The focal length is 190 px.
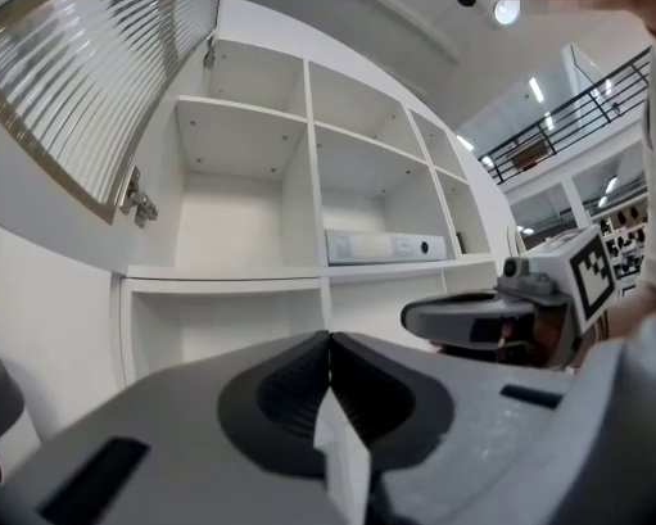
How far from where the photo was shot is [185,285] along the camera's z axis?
0.679ft

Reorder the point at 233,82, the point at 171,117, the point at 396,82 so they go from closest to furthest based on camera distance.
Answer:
the point at 171,117 → the point at 233,82 → the point at 396,82

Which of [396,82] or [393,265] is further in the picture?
[396,82]

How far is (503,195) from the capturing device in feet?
5.894

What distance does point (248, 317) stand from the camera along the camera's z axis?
0.448 meters

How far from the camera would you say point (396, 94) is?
1106mm

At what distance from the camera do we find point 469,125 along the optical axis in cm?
368.7

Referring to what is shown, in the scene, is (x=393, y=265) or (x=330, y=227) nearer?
(x=393, y=265)

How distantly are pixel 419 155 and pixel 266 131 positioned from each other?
1.575 feet

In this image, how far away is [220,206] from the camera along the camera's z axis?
463 mm

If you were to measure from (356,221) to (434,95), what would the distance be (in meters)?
6.083

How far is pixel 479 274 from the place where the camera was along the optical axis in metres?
0.651

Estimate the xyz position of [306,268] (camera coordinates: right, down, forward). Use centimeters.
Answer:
(-3.1, 0.9, 27.3)

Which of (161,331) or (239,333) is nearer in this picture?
(161,331)

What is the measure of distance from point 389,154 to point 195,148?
1.635ft

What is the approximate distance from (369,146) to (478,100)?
570.8 cm

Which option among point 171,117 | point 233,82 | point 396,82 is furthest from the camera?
point 396,82

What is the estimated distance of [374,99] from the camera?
1.813 feet

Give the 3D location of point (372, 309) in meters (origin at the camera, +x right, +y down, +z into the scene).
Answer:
(0.139, 0.151, 0.597)

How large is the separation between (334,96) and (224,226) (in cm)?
57.9

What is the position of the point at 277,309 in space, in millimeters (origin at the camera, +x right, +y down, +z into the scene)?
(-125, 121, 480)

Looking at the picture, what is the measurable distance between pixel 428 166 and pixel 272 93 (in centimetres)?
57.9

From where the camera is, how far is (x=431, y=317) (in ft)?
0.449
